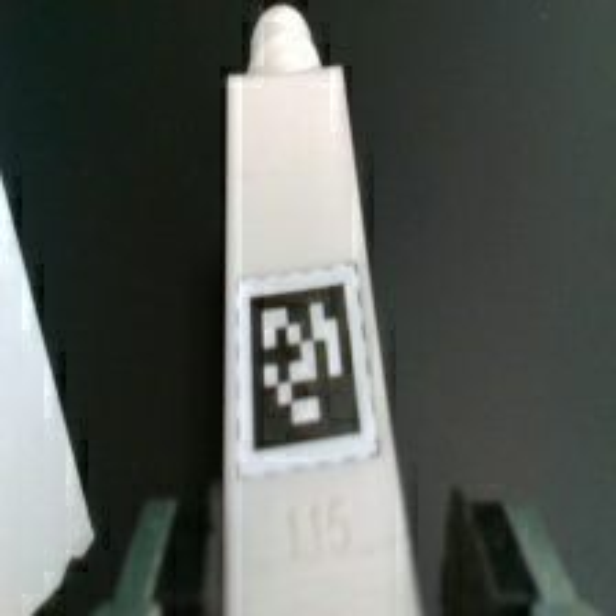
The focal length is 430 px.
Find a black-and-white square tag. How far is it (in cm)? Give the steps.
Location: (303, 383)
Edge pixels: (240, 375), (366, 363)
Span in pixels = sqrt((366 - 240)^2 + (375 - 363)^2) = 127 px
Real span ≈ 2.4 cm
Depth = focal length * real span / span in pixels = 430 * 2.4 / 127 = 8.1 cm
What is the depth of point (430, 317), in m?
0.13
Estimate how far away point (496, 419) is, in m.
0.12
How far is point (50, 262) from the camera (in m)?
0.13
